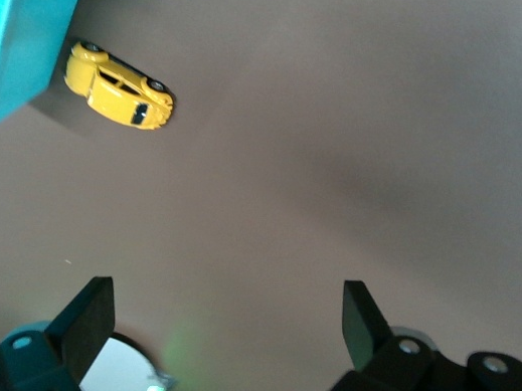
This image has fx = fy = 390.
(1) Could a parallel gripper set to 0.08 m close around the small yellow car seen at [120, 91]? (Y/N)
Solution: Y.
